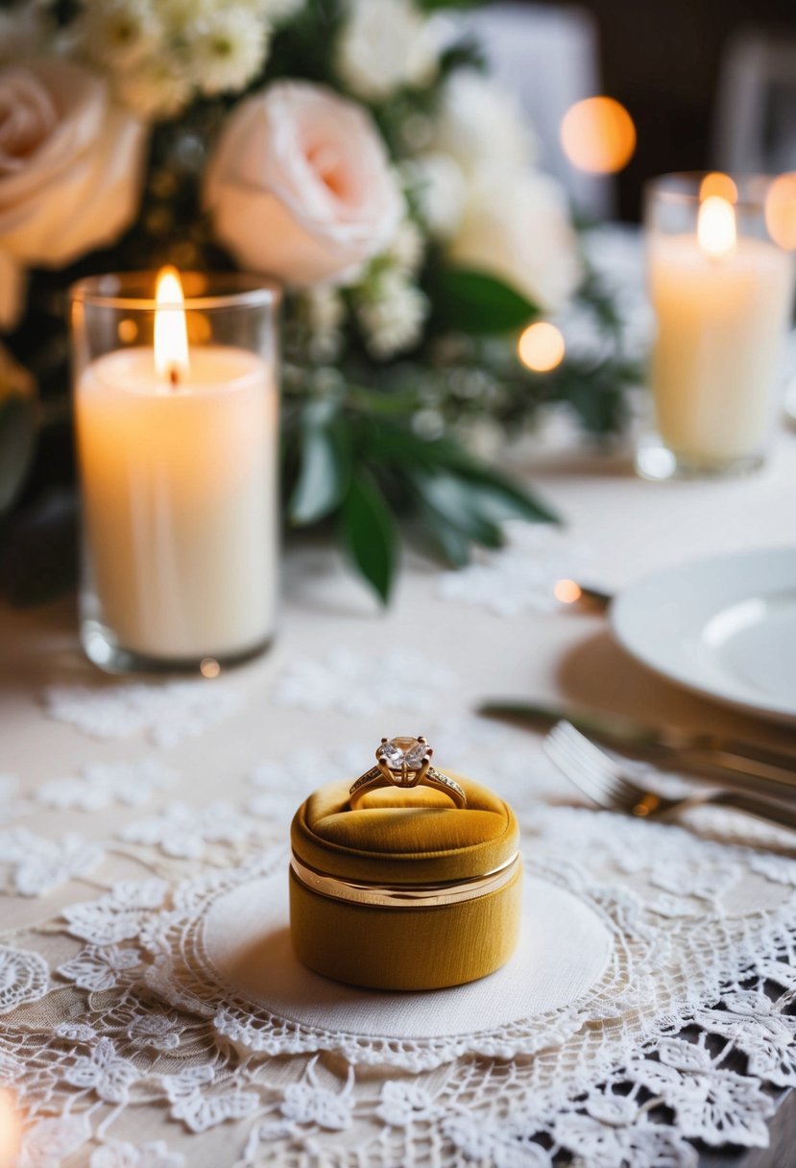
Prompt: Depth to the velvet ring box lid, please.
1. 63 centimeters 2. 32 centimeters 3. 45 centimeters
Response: 3

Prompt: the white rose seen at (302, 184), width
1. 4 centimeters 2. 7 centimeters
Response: 2

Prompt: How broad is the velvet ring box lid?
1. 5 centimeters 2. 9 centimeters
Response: 1

